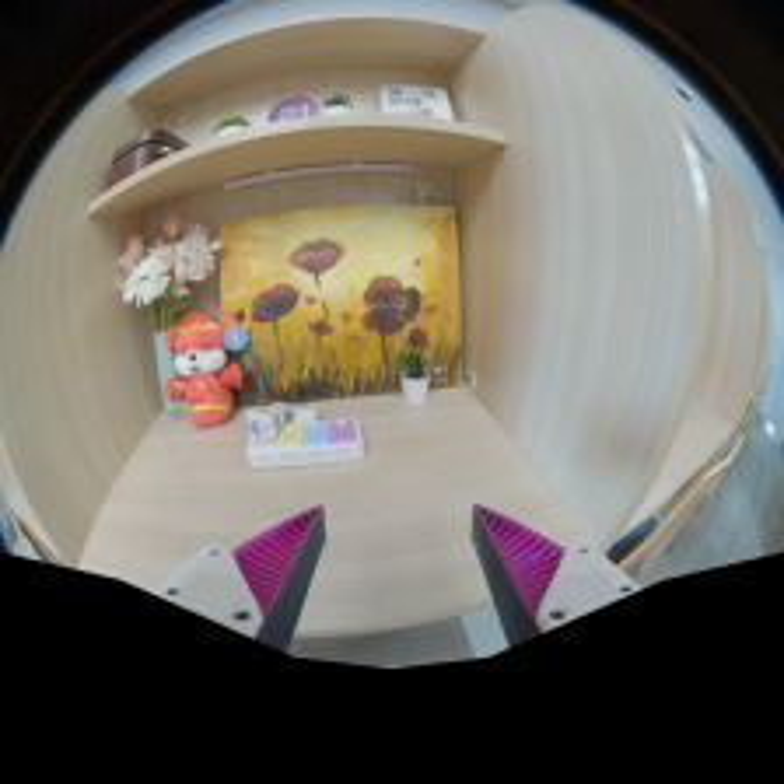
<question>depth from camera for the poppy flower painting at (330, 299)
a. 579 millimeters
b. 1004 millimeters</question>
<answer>a. 579 millimeters</answer>
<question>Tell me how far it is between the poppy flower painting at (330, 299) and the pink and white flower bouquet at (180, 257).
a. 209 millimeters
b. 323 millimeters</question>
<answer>b. 323 millimeters</answer>
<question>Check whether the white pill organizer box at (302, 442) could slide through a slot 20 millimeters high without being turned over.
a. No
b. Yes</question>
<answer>a. No</answer>
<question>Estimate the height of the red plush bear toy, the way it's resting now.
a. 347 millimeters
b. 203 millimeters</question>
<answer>b. 203 millimeters</answer>
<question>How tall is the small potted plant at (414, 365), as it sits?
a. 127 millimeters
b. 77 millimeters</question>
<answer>a. 127 millimeters</answer>
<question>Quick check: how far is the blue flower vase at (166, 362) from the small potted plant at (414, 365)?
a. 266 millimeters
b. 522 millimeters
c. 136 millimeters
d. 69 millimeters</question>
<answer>b. 522 millimeters</answer>
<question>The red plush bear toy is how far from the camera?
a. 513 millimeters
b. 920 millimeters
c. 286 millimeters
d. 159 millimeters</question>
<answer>a. 513 millimeters</answer>
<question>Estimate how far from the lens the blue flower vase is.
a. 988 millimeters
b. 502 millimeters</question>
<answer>b. 502 millimeters</answer>
